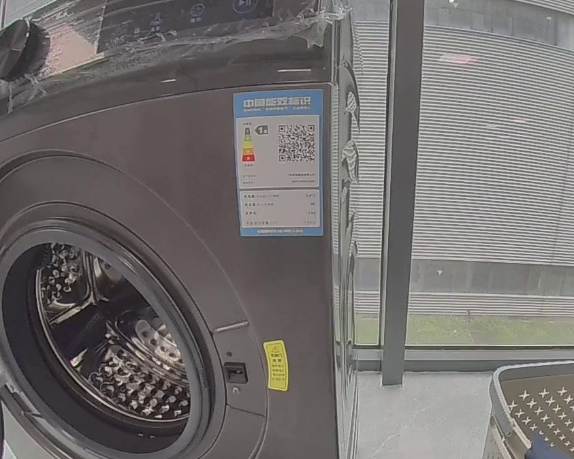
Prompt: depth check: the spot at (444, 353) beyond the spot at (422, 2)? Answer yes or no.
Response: Yes

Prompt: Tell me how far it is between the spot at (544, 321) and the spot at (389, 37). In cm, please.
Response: 103.1

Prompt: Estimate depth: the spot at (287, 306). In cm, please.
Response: 30.0

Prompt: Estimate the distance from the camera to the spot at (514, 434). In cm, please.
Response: 32.6

